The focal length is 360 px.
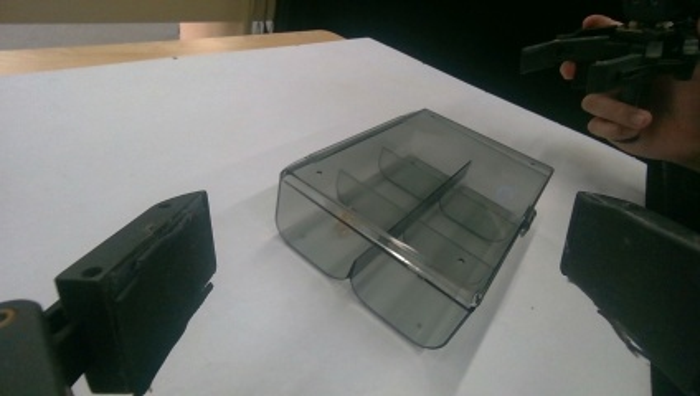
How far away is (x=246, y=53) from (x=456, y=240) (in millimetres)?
371

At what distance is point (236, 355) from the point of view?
16.3 cm

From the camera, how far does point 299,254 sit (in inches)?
8.71

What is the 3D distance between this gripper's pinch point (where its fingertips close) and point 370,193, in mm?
176

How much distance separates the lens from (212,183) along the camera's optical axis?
253mm

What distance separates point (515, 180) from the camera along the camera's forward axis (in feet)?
1.010

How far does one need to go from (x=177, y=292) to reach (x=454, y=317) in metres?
0.130

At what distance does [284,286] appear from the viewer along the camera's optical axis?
7.86 inches

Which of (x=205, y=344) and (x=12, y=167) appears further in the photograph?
(x=12, y=167)

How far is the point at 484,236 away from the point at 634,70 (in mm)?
203

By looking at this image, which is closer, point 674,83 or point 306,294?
point 306,294

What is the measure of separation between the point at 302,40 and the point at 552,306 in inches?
22.58

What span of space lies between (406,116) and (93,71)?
29.6 cm

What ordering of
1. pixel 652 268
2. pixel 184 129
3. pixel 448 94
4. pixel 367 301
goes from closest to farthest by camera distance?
pixel 652 268 < pixel 367 301 < pixel 184 129 < pixel 448 94

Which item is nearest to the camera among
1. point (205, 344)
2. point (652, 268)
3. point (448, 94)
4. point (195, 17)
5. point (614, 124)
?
point (652, 268)

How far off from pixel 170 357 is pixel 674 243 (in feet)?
0.577

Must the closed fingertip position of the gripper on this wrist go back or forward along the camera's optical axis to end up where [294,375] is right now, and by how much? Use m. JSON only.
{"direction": "forward", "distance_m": 0.051}

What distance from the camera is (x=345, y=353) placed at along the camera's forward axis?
17.7cm

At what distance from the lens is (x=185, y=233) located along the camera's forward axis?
7.5 cm

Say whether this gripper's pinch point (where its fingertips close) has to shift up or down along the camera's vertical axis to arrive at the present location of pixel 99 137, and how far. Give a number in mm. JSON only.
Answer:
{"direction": "up", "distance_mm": 46}

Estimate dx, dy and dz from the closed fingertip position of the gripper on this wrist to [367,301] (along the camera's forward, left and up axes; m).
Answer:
(0.087, 0.000, -0.055)

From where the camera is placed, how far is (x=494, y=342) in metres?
0.206

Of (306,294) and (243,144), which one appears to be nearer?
(306,294)

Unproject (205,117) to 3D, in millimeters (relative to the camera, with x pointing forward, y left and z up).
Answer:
(321, 130, 72)

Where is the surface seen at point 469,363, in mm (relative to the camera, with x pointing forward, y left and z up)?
(191, -64, -89)

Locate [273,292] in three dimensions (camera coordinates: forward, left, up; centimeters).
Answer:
(19.5, 4.2, -5.1)

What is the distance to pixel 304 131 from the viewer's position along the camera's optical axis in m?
0.348
